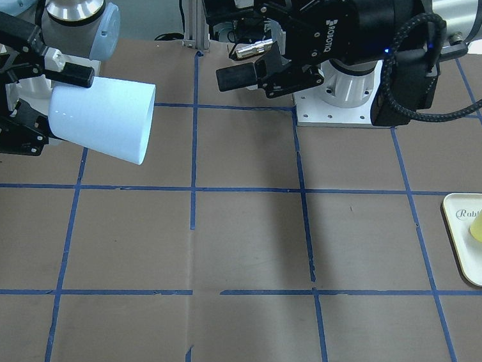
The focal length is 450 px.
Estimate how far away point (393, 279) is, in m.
0.88
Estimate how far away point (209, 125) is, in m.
1.06
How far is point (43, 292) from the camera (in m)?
0.84
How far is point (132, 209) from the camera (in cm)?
93.8
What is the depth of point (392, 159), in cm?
103.6
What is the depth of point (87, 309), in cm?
82.9
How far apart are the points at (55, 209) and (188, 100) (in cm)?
41.6
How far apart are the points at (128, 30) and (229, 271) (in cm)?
183.9
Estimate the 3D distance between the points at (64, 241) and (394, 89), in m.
0.74
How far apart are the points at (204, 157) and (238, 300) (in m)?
0.35
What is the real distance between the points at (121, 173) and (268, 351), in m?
0.50
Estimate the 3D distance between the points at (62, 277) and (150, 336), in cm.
20.8
